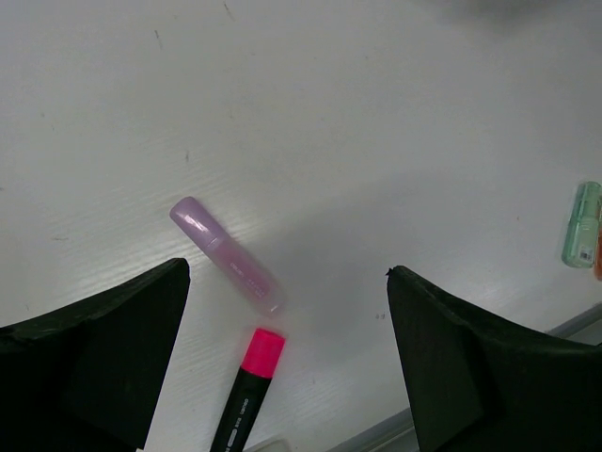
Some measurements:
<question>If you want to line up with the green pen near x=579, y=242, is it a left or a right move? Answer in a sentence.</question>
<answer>With respect to the fingers, the green pen near x=579, y=242 is located on the right.</answer>
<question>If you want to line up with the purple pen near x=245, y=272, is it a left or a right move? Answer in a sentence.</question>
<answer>With respect to the fingers, the purple pen near x=245, y=272 is located on the left.</answer>
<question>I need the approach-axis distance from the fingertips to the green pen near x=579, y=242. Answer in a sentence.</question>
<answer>In the pointing direction, the distance still to close between the jaws and the green pen near x=579, y=242 is 0.129 meters.</answer>
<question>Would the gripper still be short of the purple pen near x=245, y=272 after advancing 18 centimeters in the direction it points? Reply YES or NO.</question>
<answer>NO.</answer>
